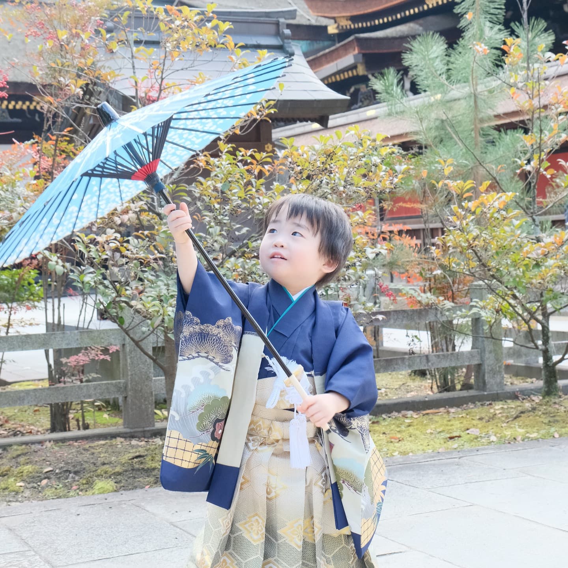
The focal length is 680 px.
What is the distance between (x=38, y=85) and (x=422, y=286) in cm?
388

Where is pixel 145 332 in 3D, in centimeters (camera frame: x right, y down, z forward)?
(-96, 34, 475)

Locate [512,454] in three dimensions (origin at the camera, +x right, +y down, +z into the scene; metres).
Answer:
(1.50, 1.12, 4.49)

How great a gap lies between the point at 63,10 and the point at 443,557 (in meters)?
4.40

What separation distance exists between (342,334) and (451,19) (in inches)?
700

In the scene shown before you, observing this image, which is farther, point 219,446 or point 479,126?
point 479,126

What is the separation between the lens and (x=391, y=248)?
5.40 metres

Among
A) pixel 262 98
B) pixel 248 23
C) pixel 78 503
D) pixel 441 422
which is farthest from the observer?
pixel 248 23

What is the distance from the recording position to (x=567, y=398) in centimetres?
600

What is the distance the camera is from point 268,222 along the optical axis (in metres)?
2.31

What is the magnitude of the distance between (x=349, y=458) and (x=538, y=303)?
406 centimetres

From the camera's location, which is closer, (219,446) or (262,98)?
(219,446)

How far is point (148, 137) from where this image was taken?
2111 millimetres

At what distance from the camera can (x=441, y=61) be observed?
25.9ft

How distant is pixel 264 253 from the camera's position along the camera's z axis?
2143 millimetres

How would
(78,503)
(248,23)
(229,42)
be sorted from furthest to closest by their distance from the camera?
(248,23)
(229,42)
(78,503)

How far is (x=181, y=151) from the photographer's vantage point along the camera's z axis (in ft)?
8.55

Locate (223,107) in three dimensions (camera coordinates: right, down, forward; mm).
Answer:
(-233, -673, 2617)

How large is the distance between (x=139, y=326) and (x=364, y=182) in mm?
1838

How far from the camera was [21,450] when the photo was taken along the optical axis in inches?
180

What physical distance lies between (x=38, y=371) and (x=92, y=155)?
702 centimetres

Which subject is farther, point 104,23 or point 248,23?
point 248,23

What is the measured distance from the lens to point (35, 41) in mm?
11125
